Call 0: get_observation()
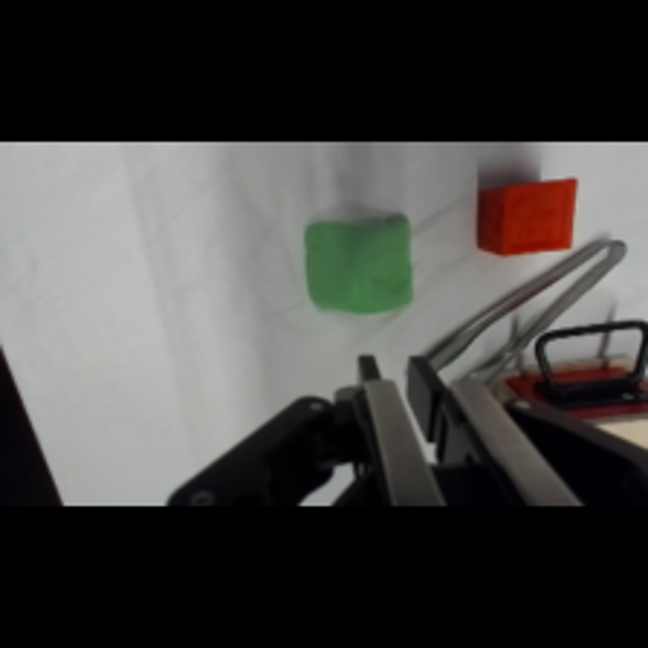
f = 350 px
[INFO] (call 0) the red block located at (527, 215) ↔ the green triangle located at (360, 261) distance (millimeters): 139
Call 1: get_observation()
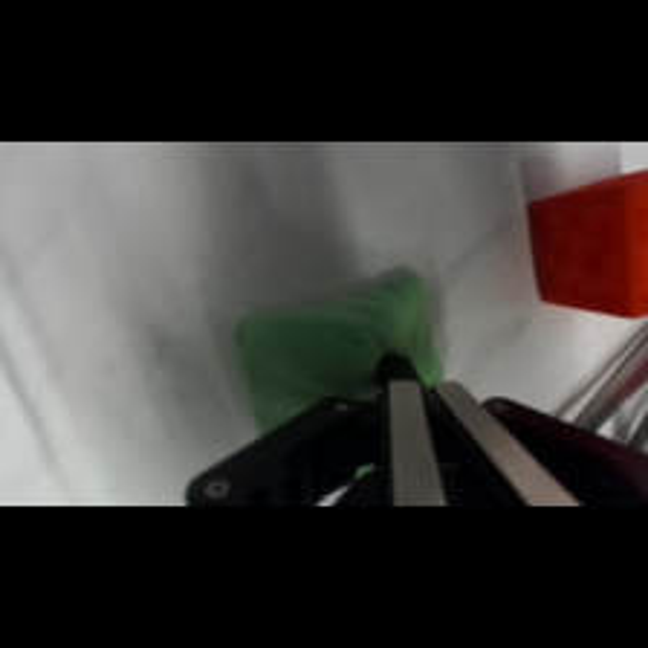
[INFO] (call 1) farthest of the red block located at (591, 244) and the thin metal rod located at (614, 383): thin metal rod
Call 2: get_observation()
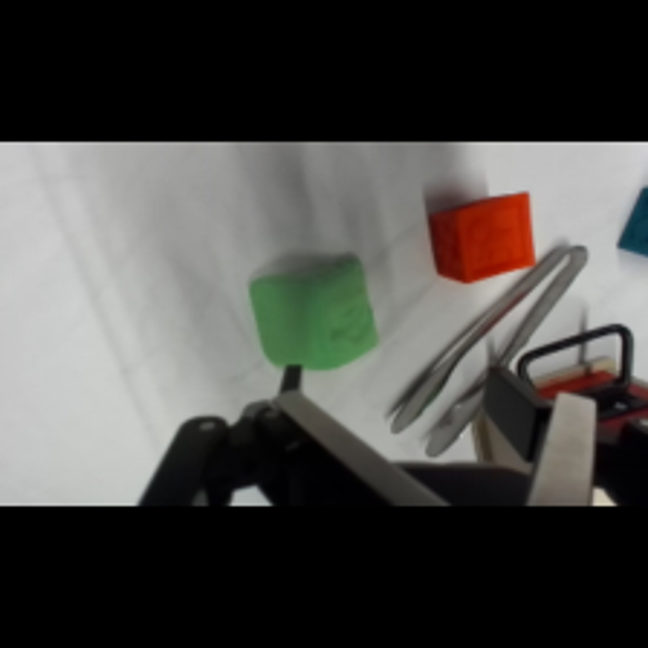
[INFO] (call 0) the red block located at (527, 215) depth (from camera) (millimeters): 282
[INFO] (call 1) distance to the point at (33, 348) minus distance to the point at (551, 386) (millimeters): -40
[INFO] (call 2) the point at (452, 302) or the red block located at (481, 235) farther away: point at (452, 302)
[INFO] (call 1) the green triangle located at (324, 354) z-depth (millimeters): 138
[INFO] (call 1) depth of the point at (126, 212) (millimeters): 156
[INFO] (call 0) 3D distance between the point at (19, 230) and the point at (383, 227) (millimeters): 346
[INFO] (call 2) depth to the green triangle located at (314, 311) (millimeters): 260
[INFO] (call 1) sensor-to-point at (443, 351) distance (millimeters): 189
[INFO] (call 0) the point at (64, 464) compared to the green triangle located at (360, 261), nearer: green triangle located at (360, 261)
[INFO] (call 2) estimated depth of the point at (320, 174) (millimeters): 282
